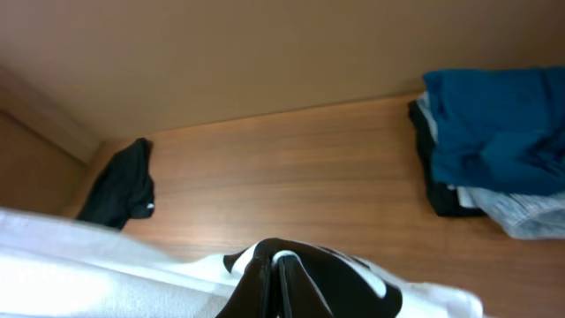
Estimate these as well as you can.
> What's the depth to pixel x=537, y=71?
1) 986 mm 2) 494 mm
2)
> What's the depth to pixel x=261, y=117?
1) 825 mm 2) 405 mm
1)
> What's the depth to pixel x=45, y=192?
1) 917 mm 2) 426 mm
1)
> What's the depth to pixel x=237, y=200?
1) 146 mm 2) 67 mm 3) 316 mm 4) 686 mm
4)
> What's the depth to pixel x=199, y=188?
1) 1487 mm 2) 752 mm
2)
> What's the depth to pixel x=166, y=180?
1) 816 mm 2) 182 mm 3) 386 mm 4) 86 mm
1)
